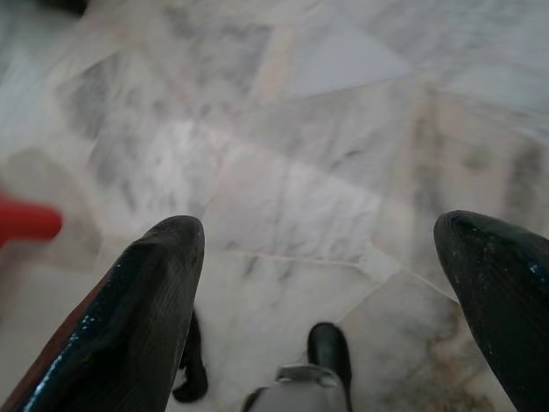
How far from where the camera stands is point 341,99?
0.744 metres

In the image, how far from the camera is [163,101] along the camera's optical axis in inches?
32.16

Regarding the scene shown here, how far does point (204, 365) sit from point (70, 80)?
0.736m

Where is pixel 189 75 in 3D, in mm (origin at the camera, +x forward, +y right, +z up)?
(817, -197, 302)

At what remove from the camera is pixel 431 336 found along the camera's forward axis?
0.630 m

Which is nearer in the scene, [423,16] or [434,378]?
[434,378]

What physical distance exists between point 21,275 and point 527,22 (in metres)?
1.349

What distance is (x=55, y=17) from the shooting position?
893 mm

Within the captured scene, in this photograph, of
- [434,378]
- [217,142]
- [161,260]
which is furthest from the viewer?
[217,142]

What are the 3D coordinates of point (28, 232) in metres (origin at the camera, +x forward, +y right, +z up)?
(0.775, -0.538, -0.057)

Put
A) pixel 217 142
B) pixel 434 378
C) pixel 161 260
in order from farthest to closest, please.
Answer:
1. pixel 217 142
2. pixel 434 378
3. pixel 161 260

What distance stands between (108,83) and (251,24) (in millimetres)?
370

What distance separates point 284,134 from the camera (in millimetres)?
746

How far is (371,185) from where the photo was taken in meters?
0.694

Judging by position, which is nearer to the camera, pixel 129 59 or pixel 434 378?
pixel 434 378

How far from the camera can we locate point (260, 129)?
75.8 centimetres

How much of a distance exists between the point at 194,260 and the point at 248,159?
66.7 cm

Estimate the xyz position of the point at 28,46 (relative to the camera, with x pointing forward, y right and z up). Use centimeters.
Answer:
(89.8, -62.5, 40.5)

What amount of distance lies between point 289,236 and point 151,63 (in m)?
0.528

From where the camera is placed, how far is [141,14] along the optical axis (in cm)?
85.7

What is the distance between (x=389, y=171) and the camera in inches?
27.33

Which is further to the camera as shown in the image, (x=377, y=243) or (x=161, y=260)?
(x=377, y=243)

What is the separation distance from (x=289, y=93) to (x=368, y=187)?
0.267 metres
